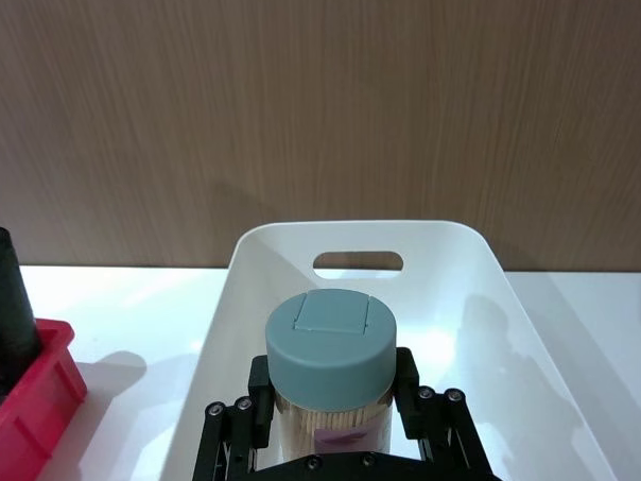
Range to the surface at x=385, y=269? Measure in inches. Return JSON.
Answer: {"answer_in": 18.9}
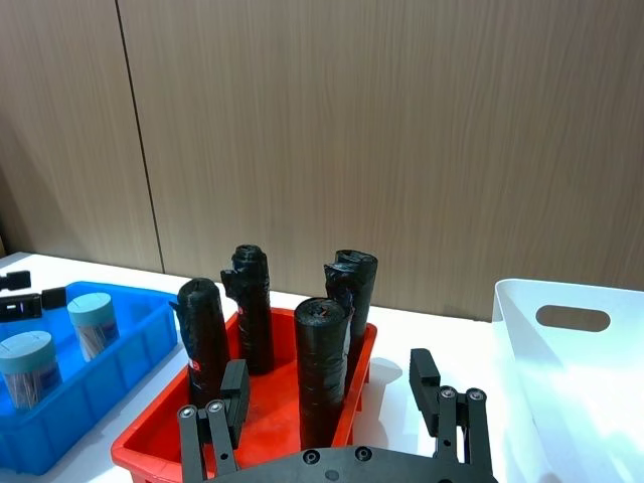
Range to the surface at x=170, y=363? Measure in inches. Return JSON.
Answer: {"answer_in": 20.3}
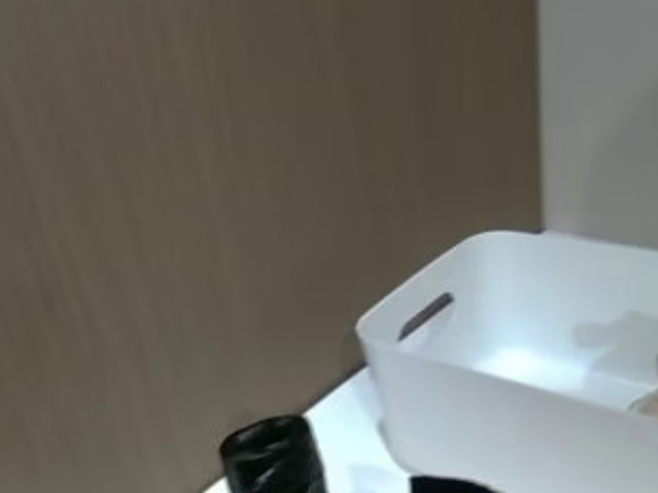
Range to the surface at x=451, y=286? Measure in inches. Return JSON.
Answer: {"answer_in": 25.7}
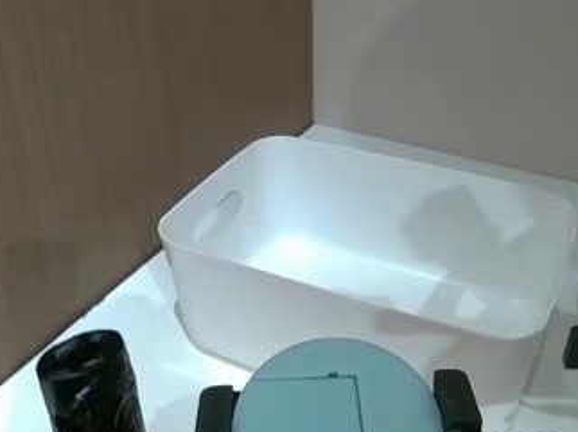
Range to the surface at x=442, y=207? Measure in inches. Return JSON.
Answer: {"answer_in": 24.9}
